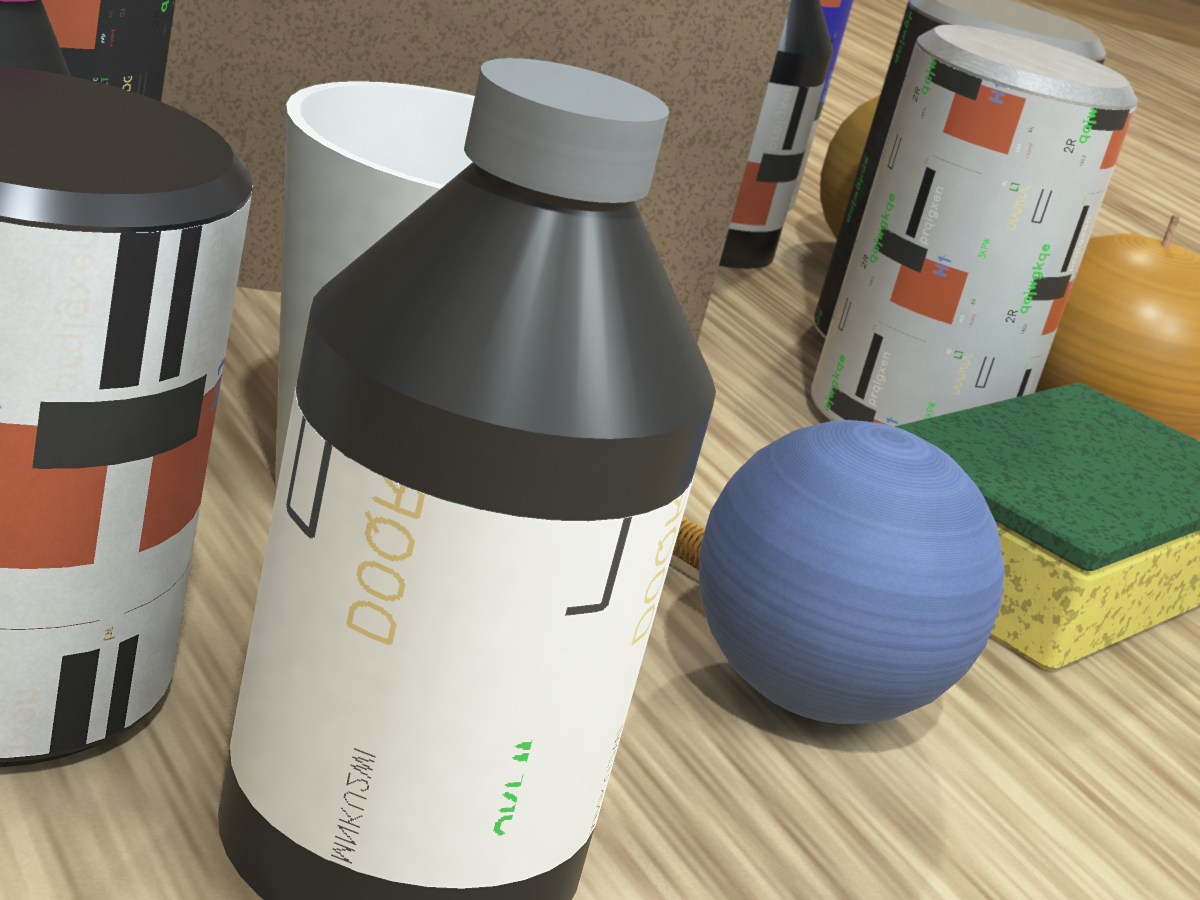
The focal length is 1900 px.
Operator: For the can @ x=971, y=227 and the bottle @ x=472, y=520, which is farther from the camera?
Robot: The can.
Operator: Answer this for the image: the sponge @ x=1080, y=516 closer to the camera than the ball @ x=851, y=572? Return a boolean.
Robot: False
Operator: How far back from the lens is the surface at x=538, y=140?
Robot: About 28.4 centimeters.
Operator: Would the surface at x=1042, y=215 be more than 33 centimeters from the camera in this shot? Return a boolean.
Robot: True
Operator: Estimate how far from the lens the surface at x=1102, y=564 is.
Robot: About 46.2 centimeters.
